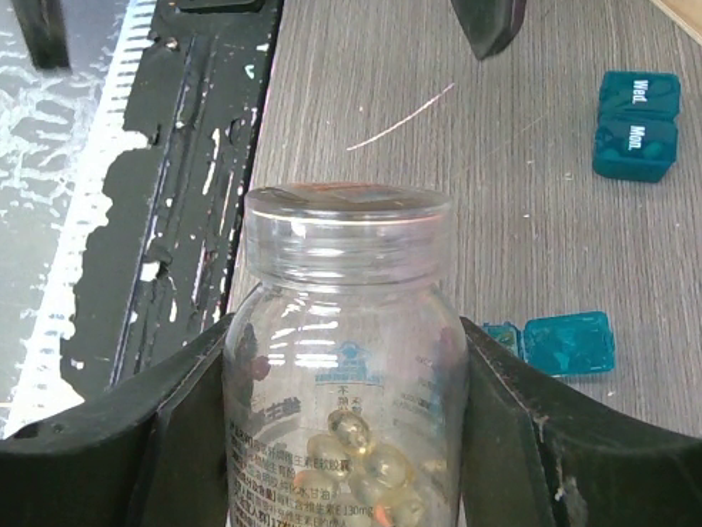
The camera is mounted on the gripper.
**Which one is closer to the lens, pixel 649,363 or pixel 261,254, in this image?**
Pixel 261,254.

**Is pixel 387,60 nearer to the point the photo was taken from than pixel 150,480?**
No.

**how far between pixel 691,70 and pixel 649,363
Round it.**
7 inches.

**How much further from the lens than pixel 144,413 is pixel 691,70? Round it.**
9 inches.

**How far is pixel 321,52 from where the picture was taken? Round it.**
15 inches.

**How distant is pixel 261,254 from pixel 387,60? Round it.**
12 inches.

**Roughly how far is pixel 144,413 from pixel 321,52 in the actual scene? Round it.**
14 inches.

